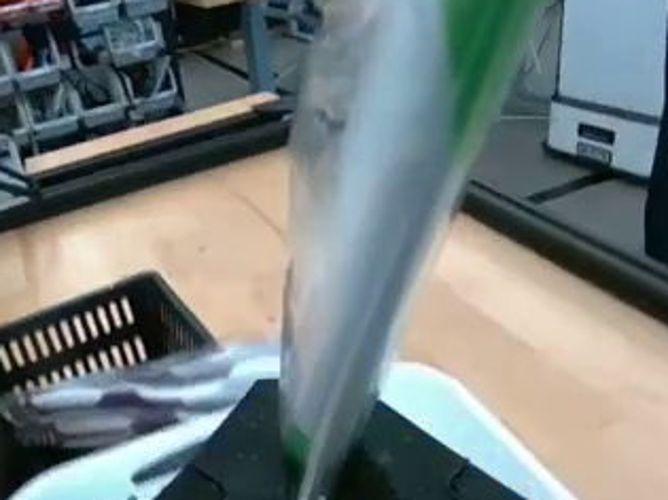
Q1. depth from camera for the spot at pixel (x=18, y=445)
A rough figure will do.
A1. 0.31 m

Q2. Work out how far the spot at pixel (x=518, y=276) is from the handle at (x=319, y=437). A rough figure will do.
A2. 0.36 m

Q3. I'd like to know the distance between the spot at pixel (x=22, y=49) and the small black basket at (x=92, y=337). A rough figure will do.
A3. 1.89 m

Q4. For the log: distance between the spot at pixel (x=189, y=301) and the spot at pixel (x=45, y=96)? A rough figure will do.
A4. 1.84 m

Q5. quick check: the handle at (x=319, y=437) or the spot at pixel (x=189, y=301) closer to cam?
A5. the handle at (x=319, y=437)

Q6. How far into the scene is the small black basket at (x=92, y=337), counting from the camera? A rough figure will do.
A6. 0.35 m

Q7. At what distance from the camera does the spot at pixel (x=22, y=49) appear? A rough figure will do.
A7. 1.95 m

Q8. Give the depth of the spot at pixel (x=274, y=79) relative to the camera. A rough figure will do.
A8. 2.72 m

